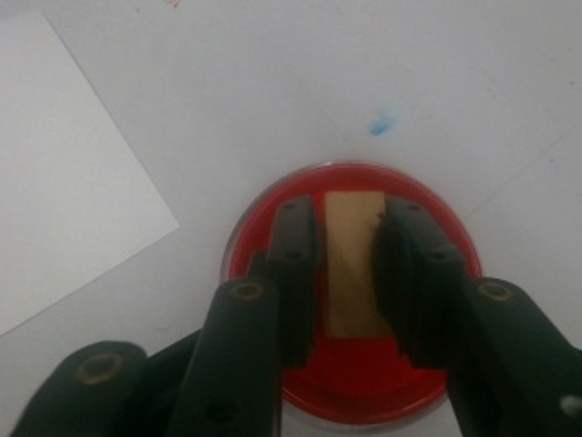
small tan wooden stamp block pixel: (353, 264)
